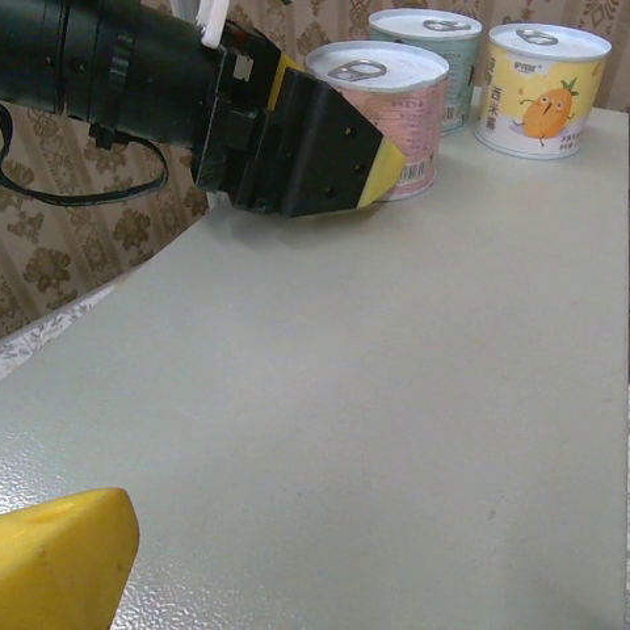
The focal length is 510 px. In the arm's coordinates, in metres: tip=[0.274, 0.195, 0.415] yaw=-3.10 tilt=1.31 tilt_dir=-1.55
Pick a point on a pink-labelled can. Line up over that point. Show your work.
Pink-labelled can: at (394, 82)
Where the gripper would land: (380, 617)
Gap right in the picture ≈ 0.007 m
Gap up in the picture ≈ 0.217 m
Picture right, in the arm's axes = (cos(yaw), sin(yaw)) = (cos(-3.10), sin(-3.10)) = (-0.999, -0.042)
Picture up, in the arm's axes = (-sin(yaw), cos(yaw)) = (0.042, -0.999)
Move = gap right · picture right + gap up · picture up = 0.007 · (-0.999, -0.042) + 0.217 · (0.042, -0.999) = (0.002, -0.217) m
Goal = tip + move = (0.274, 0.195) + (0.002, -0.217) = (0.276, -0.022) m
Distance to move = √(0.002² + (-0.217)²) = 0.217 m
Lined up to begin with (within 0.02 m)? 0.217 ≥ 0.02, so no
